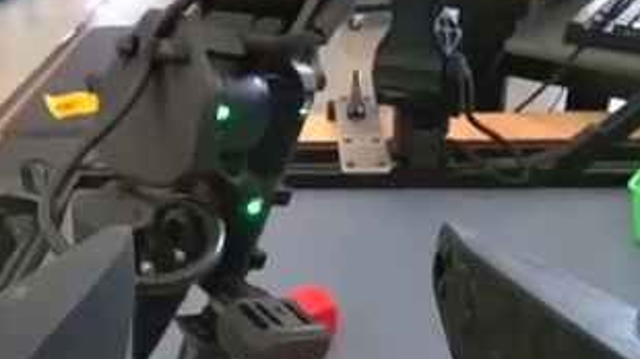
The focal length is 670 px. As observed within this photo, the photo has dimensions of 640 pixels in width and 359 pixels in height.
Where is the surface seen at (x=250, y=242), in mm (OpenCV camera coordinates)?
(-37, 33, 349)

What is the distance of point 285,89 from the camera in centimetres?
32.6

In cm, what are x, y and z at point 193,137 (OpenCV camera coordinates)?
(-5.4, -1.8, 27.7)

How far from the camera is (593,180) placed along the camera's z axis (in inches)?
27.92

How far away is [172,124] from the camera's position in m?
0.282

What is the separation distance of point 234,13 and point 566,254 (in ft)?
1.333

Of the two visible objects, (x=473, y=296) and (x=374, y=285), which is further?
(x=374, y=285)

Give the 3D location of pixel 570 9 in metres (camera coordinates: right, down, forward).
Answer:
(0.337, -0.234, 0.962)

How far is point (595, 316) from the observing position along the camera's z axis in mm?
78

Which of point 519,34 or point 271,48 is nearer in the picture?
point 271,48

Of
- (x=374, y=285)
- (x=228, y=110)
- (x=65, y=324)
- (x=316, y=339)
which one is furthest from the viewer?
(x=374, y=285)

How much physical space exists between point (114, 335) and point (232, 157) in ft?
0.677

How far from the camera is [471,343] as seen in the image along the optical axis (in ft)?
0.319

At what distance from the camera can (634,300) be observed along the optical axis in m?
0.568

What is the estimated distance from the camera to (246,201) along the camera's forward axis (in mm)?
336

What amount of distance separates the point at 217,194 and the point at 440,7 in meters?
0.383

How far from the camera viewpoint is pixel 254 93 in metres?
0.303

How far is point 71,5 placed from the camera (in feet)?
13.404

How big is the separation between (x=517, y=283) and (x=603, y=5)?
909 mm

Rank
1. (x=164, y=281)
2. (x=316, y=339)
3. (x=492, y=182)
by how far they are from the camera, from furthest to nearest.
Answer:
(x=492, y=182), (x=316, y=339), (x=164, y=281)

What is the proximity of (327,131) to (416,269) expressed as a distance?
0.810 ft

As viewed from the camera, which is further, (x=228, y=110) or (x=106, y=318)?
(x=228, y=110)

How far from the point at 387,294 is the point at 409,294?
0.018 meters
